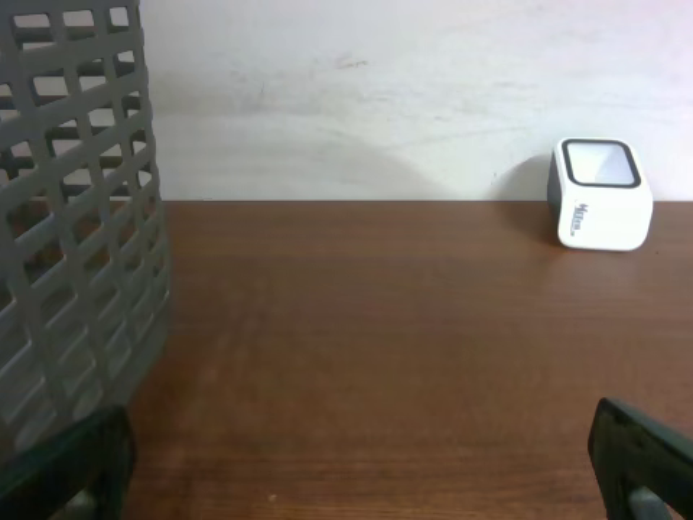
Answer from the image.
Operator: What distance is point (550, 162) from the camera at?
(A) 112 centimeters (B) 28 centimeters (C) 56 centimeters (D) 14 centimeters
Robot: (C) 56 centimeters
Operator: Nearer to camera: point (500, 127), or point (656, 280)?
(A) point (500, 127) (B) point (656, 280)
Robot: (B) point (656, 280)
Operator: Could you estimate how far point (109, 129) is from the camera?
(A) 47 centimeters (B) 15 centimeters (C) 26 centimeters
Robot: (C) 26 centimeters
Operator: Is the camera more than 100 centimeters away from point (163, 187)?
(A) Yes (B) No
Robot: (B) No
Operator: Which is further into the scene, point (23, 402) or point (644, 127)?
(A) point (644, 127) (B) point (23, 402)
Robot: (A) point (644, 127)
